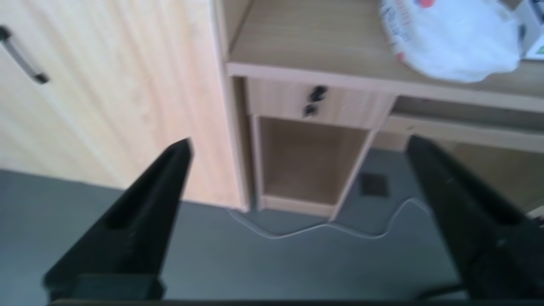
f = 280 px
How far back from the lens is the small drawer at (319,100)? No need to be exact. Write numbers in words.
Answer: fifty-five centimetres
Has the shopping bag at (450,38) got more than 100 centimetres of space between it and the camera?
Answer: no
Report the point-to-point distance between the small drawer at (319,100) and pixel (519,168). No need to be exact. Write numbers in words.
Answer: seventy-five centimetres
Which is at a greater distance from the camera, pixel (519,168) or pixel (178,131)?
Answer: pixel (519,168)
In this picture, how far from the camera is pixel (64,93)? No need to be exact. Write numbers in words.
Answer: sixty-seven centimetres
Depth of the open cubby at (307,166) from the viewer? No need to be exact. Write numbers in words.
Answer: one hundred ten centimetres
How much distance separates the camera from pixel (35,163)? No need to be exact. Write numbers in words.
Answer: one hundred three centimetres
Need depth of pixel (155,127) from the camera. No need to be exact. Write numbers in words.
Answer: seventy-two centimetres
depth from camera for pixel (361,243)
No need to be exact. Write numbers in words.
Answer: one hundred eight centimetres
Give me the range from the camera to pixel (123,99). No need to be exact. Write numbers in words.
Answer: sixty-five centimetres
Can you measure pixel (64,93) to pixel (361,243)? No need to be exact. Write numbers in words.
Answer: one hundred five centimetres
